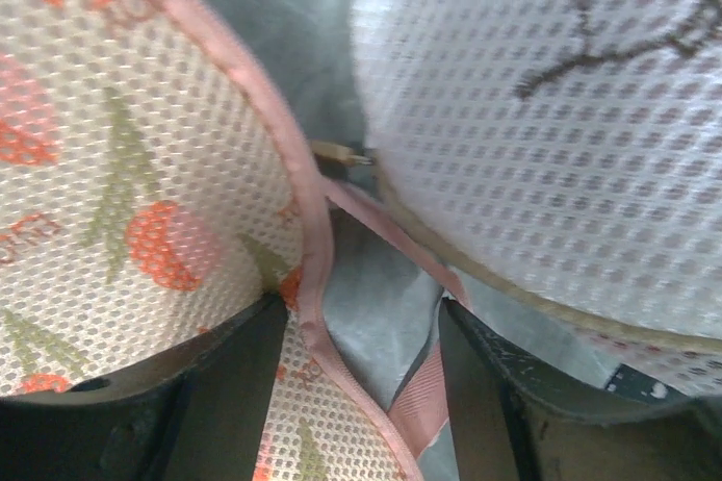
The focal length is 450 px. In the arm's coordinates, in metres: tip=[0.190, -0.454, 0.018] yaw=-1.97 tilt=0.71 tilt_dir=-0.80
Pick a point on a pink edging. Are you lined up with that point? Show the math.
Pink edging: at (285, 134)
Spot straight below the gripper: (350, 294)
Offset right in the image ≈ -0.023 m
Offset up in the image ≈ 0.054 m
Image right, in the arm's axes = (cos(yaw), sin(yaw)) = (cos(-1.97), sin(-1.97)) = (-0.389, -0.921)
Image up, in the arm's axes = (-sin(yaw), cos(yaw)) = (0.921, -0.389)
Move = offset right × image right + offset up × image up = -0.023 × (-0.389, -0.921) + 0.054 × (0.921, -0.389) = (0.059, 0.000) m
New position = tip + move = (0.190, -0.454) + (0.059, 0.000) = (0.249, -0.454) m
Distance to move = √(0.059² + 0.000²) = 0.059 m
Lined up (within 0.02 m)? 0.059 ≥ 0.02, so no
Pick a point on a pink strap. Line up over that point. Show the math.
Pink strap: at (419, 413)
Spot straight below the gripper: (350, 294)
Offset right in the image ≈ 0.030 m
Offset up in the image ≈ -0.055 m
Image right, in the arm's axes = (cos(yaw), sin(yaw)) = (cos(-1.97), sin(-1.97)) = (-0.389, -0.921)
Image up, in the arm's axes = (-sin(yaw), cos(yaw)) = (0.921, -0.389)
Move = offset right × image right + offset up × image up = 0.030 × (-0.389, -0.921) + (-0.055) × (0.921, -0.389) = (-0.062, -0.006) m
New position = tip + move = (0.190, -0.454) + (-0.062, -0.006) = (0.128, -0.460) m
Distance to move = √((-0.062)² + (-0.006)²) = 0.062 m
Already lined up (within 0.02 m)? 0.062 ≥ 0.02, so no
